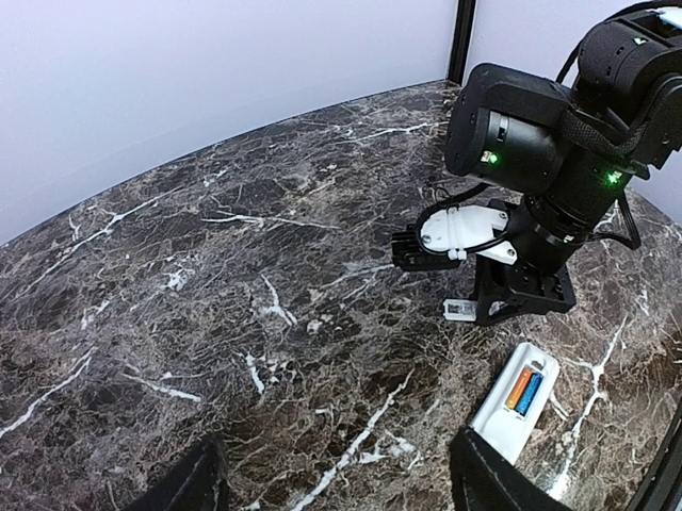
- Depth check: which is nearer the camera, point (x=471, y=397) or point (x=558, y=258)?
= point (x=558, y=258)
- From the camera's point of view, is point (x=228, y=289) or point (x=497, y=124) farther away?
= point (x=228, y=289)
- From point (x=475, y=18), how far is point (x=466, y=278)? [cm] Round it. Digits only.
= 71
